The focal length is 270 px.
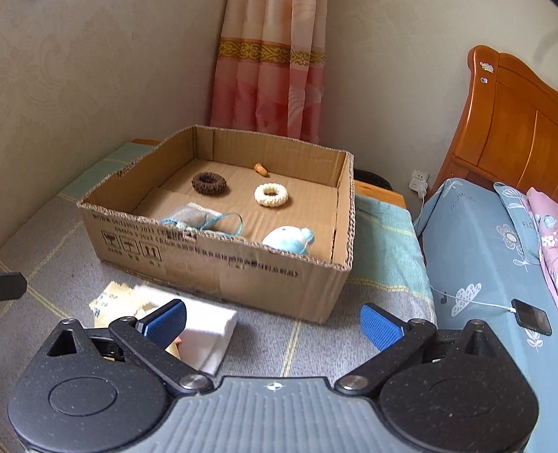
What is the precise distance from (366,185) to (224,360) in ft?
1.237

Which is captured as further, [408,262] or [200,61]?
[200,61]

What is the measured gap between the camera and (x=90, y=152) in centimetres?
39.9

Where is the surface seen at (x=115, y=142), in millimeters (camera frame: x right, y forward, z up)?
(-330, 461, 176)

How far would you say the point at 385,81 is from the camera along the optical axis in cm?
96.9

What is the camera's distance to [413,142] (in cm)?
108.7

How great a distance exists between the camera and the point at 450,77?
85.9 centimetres

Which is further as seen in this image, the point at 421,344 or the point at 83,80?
the point at 83,80

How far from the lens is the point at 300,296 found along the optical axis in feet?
0.688

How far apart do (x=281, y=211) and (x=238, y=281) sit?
0.473 ft

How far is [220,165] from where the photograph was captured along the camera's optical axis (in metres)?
0.421

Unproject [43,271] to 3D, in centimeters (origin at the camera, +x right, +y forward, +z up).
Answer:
(-27.3, 22.3, -4.8)

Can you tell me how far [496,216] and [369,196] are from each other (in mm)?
697

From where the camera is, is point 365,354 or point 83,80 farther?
point 83,80

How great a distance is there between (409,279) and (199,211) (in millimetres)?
250

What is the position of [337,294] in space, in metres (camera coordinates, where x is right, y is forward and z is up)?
(0.046, 0.203, -0.053)

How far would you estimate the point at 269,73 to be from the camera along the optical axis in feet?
2.360

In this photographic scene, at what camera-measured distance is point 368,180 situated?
1191 mm

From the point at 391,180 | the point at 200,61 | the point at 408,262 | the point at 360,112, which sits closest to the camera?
the point at 408,262

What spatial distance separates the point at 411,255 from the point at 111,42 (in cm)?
60.6

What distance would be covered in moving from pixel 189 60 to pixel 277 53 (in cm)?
25.4

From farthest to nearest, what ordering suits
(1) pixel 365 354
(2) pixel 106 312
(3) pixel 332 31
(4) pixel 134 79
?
(3) pixel 332 31
(4) pixel 134 79
(1) pixel 365 354
(2) pixel 106 312

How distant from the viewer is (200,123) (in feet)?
2.606
